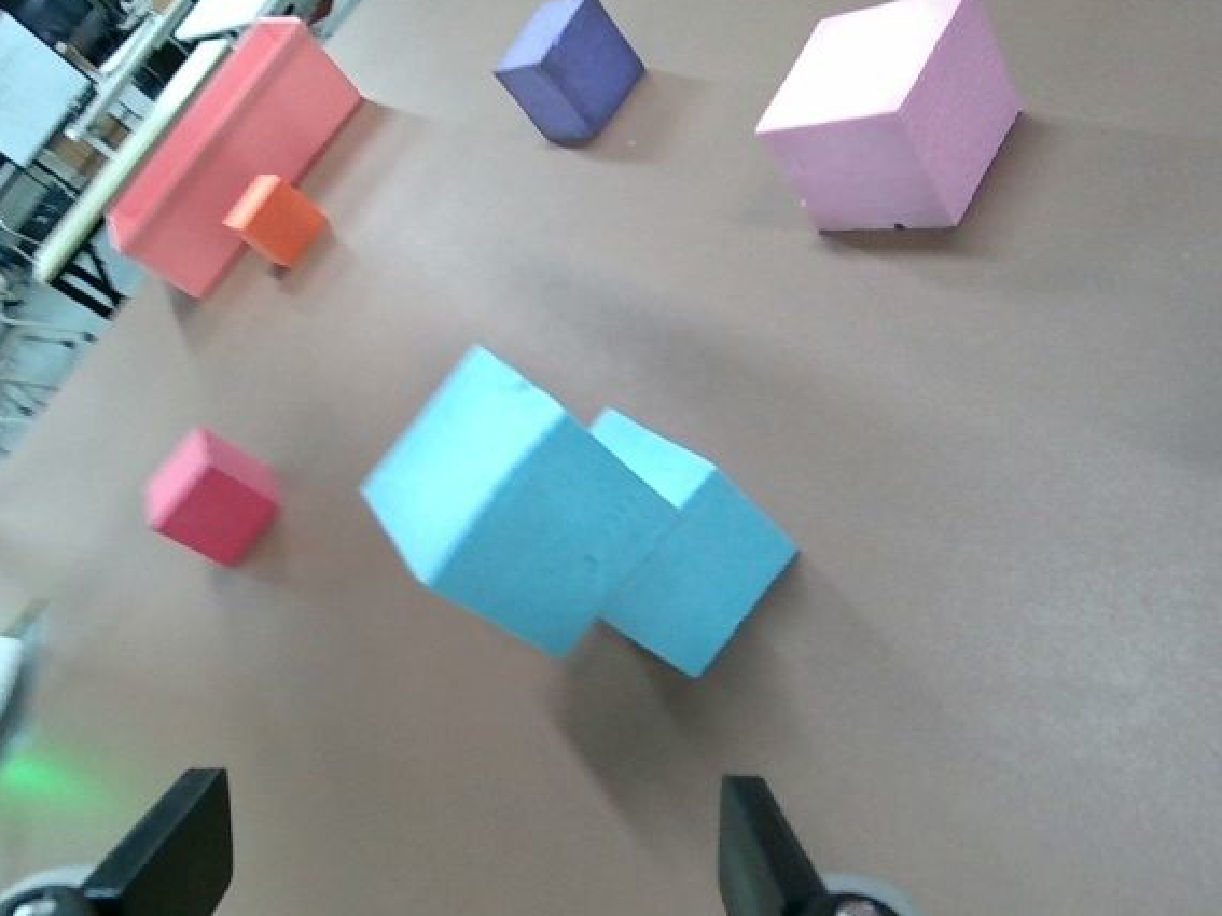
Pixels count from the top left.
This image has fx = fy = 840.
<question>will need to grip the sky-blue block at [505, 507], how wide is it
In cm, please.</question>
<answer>8.1 cm</answer>
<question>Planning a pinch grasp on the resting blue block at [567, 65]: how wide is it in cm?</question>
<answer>7.5 cm</answer>
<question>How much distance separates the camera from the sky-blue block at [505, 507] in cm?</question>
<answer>22.5 cm</answer>
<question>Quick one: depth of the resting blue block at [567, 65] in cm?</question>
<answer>51.7 cm</answer>
